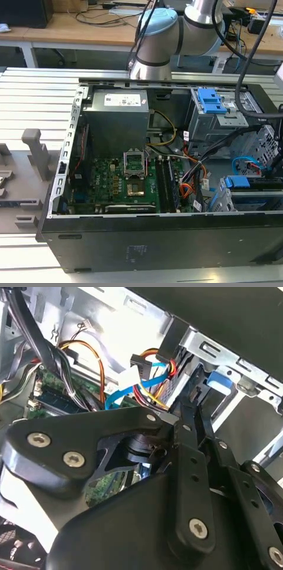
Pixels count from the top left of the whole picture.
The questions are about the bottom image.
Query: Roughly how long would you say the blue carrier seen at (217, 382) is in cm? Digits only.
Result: 1.8
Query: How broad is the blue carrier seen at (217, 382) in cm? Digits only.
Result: 1.1
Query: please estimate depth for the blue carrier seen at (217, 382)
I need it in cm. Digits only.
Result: 15.2
